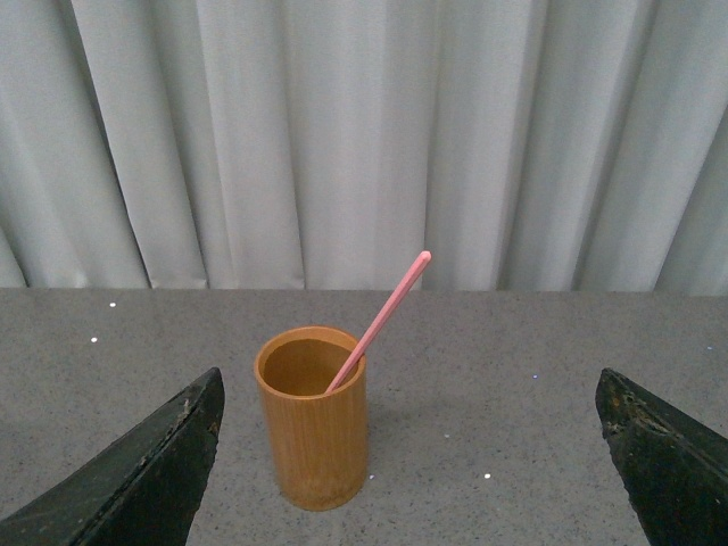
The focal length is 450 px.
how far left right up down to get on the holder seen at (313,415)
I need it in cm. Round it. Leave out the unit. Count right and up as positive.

(-4, -17)

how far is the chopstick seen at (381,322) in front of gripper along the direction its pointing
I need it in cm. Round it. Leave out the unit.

18

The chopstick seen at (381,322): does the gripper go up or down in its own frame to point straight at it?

down

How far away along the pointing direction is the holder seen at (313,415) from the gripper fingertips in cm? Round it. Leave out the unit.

14

